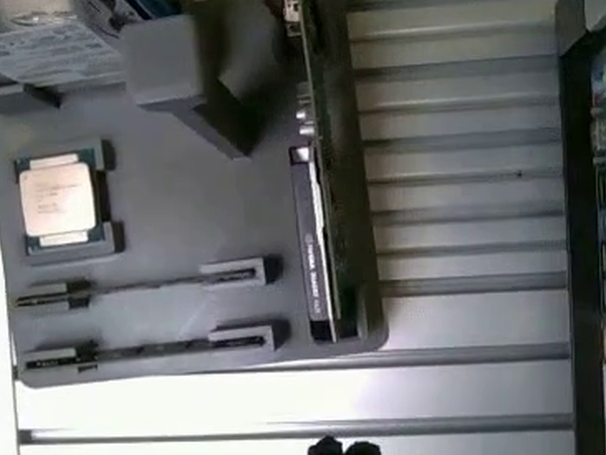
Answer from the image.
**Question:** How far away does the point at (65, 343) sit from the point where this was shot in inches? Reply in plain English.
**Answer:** Depth: 14.6 inches.

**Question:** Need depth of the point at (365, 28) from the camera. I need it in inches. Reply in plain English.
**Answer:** It's roughly 14.6 inches from the lens.

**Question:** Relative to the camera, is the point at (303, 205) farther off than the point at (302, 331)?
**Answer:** no

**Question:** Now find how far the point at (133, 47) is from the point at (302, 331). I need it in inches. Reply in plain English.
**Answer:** Around 7.1 inches.

